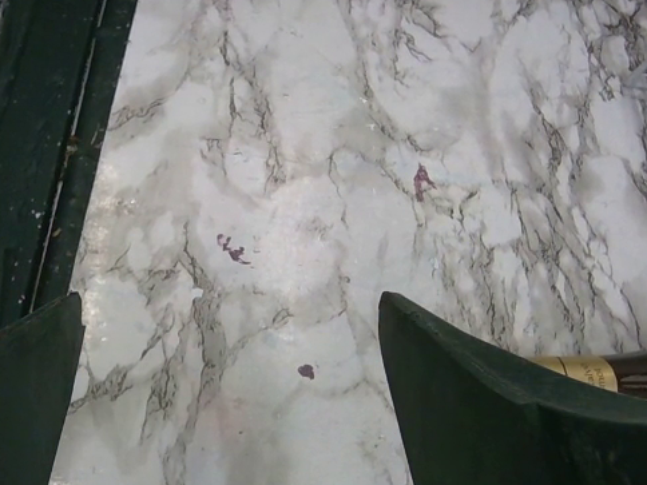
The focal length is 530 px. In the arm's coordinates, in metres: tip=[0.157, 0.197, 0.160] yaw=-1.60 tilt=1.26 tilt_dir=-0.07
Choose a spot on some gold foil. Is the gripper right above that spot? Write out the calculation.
Gold foil: at (594, 370)
Where the gripper would land: (208, 378)
Error right in the image ≈ 0.195 m
Error up in the image ≈ -0.001 m
Image right, in the arm's axes = (cos(yaw), sin(yaw)) = (cos(-1.60), sin(-1.60)) = (-0.029, -1.000)
Image up, in the arm's axes = (-sin(yaw), cos(yaw)) = (1.000, -0.029)
Move = error right × image right + error up × image up = 0.195 × (-0.029, -1.000) + (-0.001) × (1.000, -0.029) = (-0.007, -0.195) m
Goal = tip + move = (0.157, 0.197) + (-0.007, -0.195) = (0.150, 0.002) m
Length of the move = √((-0.007)² + (-0.195)²) = 0.195 m
Lined up (within 0.02 m)? 0.195 ≥ 0.02, so no
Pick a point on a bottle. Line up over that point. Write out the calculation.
Bottle: at (640, 373)
Where the gripper would land: (208, 378)
Error right in the image ≈ 0.220 m
Error up in the image ≈ -0.003 m
Image right, in the arm's axes = (cos(yaw), sin(yaw)) = (cos(-1.60), sin(-1.60)) = (-0.029, -1.000)
Image up, in the arm's axes = (-sin(yaw), cos(yaw)) = (1.000, -0.029)
Move = error right × image right + error up × image up = 0.220 × (-0.029, -1.000) + (-0.003) × (1.000, -0.029) = (-0.009, -0.220) m
Goal = tip + move = (0.157, 0.197) + (-0.009, -0.220) = (0.148, -0.023) m
Length of the move = √((-0.009)² + (-0.220)²) = 0.220 m
Lined up before moving (within 0.02 m)? 0.220 ≥ 0.02, so no
